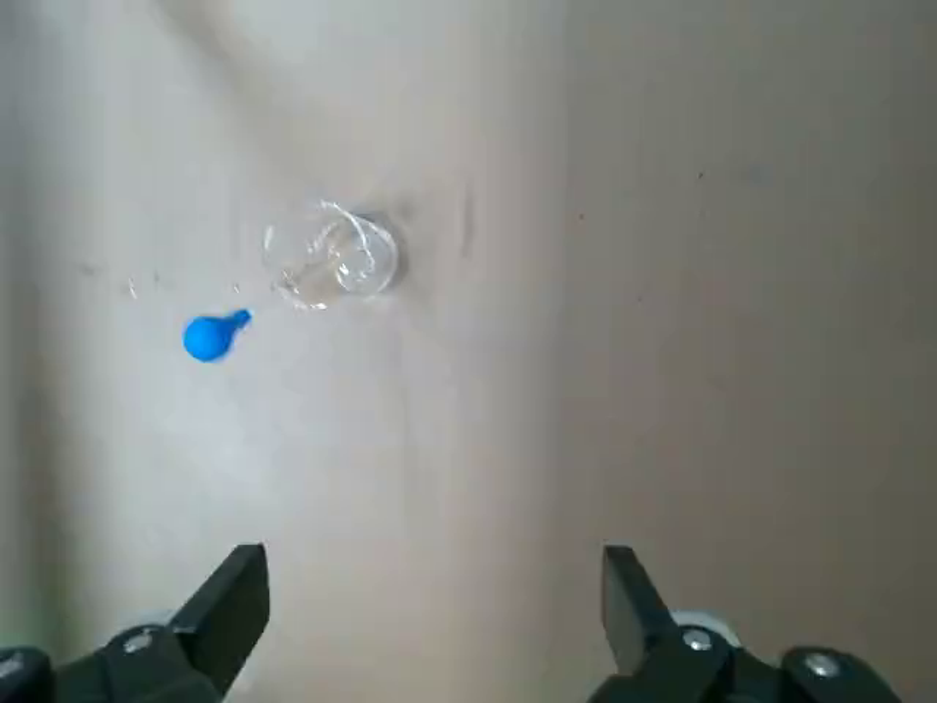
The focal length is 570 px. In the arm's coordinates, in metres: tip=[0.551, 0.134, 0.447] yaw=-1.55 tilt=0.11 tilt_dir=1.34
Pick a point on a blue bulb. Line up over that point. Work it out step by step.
Blue bulb: pixel (210, 336)
Where the gripper would land: (509, 368)
Gap right in the image ≈ -0.204 m
Gap up in the image ≈ 0.047 m
Image right, in the arm's axes = (cos(yaw), sin(yaw)) = (cos(-1.55), sin(-1.55)) = (0.021, -1.000)
Image up, in the arm's axes = (-sin(yaw), cos(yaw)) = (1.000, 0.021)
Move = gap right × image right + gap up × image up = -0.204 × (0.021, -1.000) + 0.047 × (1.000, 0.021) = (0.043, 0.205) m
Goal = tip + move = (0.551, 0.134) + (0.043, 0.205) = (0.594, 0.339) m
Distance to move = √(0.043² + 0.205²) = 0.209 m
Lined up already (within 0.02 m)? 0.209 ≥ 0.02, so no
